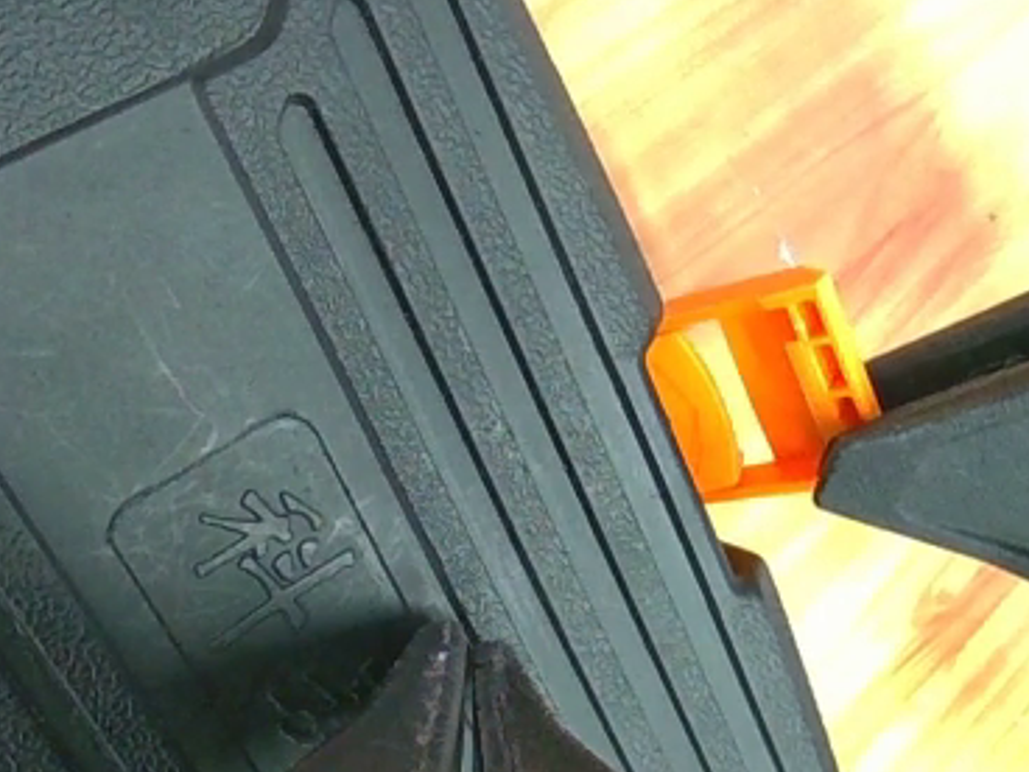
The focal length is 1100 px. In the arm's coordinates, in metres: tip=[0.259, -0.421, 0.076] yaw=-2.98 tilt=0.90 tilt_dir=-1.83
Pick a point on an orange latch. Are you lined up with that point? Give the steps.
Orange latch: pixel (787, 325)
Spot straight below the gripper: (449, 650)
Offset right in the picture ≈ 0.055 m
Offset up in the picture ≈ 0.049 m
Picture right, in the arm's axes = (cos(yaw), sin(yaw)) = (cos(-2.98), sin(-2.98)) = (-0.987, -0.161)
Picture up, in the arm's axes = (-sin(yaw), cos(yaw)) = (0.161, -0.987)
Move = offset right × picture right + offset up × picture up = 0.055 × (-0.987, -0.161) + 0.049 × (0.161, -0.987) = (-0.046, -0.057) m
New position = tip + move = (0.259, -0.421) + (-0.046, -0.057) = (0.213, -0.478) m
Length of the move = √((-0.046)² + (-0.057)²) = 0.073 m
Lined up (within 0.02 m)? 0.073 ≥ 0.02, so no
